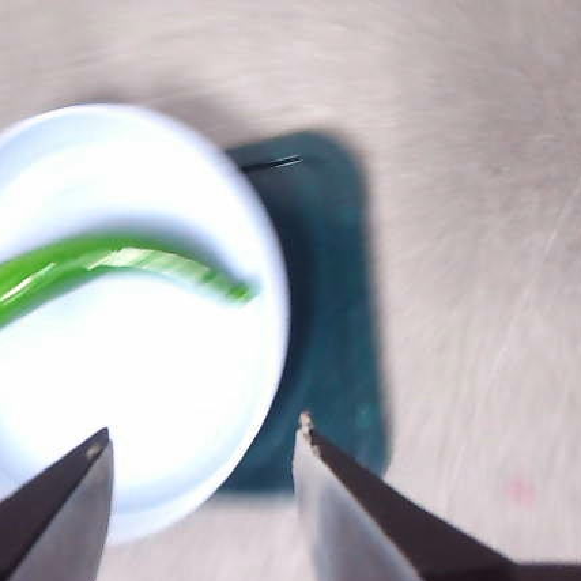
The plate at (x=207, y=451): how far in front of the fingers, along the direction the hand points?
4.7 in.

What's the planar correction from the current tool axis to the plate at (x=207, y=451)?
0.1 in to the right and 3.1 in down.

